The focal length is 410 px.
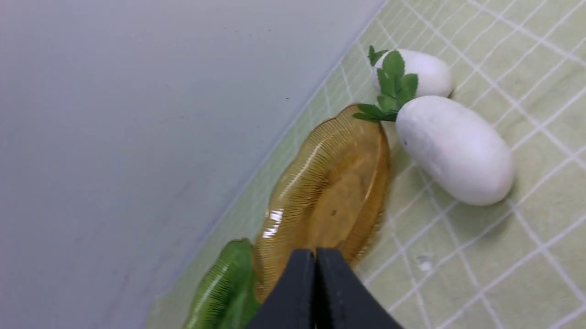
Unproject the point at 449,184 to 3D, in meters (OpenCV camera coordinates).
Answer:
(0.100, 0.008, 0.284)

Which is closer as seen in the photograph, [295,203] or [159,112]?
[295,203]

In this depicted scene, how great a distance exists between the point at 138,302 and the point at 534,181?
1.087 meters

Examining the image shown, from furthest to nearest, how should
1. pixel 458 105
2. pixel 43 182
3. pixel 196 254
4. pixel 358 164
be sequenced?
pixel 196 254, pixel 43 182, pixel 358 164, pixel 458 105

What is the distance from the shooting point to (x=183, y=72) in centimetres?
76.2

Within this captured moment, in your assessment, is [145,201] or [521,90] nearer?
[521,90]

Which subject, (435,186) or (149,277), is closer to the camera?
(435,186)

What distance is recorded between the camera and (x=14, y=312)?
3.633 feet

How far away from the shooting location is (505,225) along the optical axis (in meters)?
0.273

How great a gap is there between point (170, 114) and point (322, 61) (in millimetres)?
312

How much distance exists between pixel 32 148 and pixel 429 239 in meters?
0.818

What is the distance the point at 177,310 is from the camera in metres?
0.927

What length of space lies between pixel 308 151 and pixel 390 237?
208mm

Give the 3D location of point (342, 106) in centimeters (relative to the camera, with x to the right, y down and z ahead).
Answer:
(6.2, -10.0, 62.9)

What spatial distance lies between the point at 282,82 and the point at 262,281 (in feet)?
1.351

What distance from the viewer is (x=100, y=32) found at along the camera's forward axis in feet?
2.349

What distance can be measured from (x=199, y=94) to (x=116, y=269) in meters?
0.537

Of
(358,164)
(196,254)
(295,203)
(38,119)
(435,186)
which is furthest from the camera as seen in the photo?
(196,254)

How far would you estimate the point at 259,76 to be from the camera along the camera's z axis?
0.770 metres

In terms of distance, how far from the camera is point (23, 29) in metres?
0.705

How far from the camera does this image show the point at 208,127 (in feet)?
2.716

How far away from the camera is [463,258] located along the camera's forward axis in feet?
0.952

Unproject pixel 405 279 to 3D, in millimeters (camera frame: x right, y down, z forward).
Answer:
(83, 86, 331)
